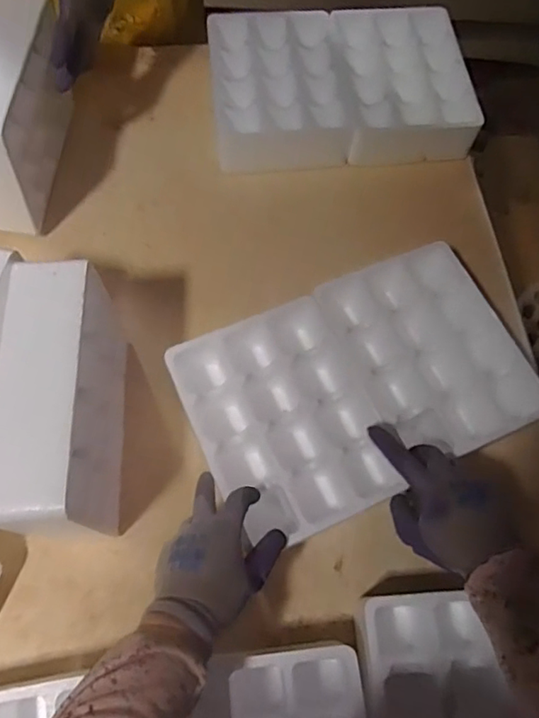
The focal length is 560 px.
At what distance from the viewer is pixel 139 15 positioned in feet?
2.962

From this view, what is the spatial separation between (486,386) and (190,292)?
1.282ft

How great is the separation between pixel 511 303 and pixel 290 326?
12.95 inches

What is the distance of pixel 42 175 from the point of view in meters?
0.759

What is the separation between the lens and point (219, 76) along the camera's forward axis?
829mm

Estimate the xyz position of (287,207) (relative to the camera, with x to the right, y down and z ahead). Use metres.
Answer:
(0.027, -0.223, 0.819)

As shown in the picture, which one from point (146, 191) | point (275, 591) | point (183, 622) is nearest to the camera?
point (183, 622)

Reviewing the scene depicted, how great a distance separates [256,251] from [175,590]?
1.532 feet

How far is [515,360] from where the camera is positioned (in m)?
0.641

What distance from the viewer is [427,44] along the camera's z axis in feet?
2.899

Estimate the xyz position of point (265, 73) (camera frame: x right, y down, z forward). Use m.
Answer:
(-0.006, -0.426, 0.834)

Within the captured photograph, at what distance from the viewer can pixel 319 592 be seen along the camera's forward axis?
0.599m

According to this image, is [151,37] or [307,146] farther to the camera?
[151,37]

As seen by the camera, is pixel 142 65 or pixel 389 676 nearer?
pixel 389 676

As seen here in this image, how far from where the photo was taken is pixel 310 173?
0.845m

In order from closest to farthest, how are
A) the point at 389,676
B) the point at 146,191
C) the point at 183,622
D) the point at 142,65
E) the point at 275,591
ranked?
the point at 183,622 < the point at 389,676 < the point at 275,591 < the point at 146,191 < the point at 142,65

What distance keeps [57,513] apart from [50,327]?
0.541ft

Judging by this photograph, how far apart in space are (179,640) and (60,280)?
1.081ft

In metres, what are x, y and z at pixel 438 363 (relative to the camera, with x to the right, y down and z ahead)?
(0.209, 0.006, 0.690)

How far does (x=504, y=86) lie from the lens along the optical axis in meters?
2.234

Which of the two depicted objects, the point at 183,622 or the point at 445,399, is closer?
the point at 183,622

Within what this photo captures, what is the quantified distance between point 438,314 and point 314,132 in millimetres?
329

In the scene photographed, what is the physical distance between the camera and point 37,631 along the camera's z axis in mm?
579
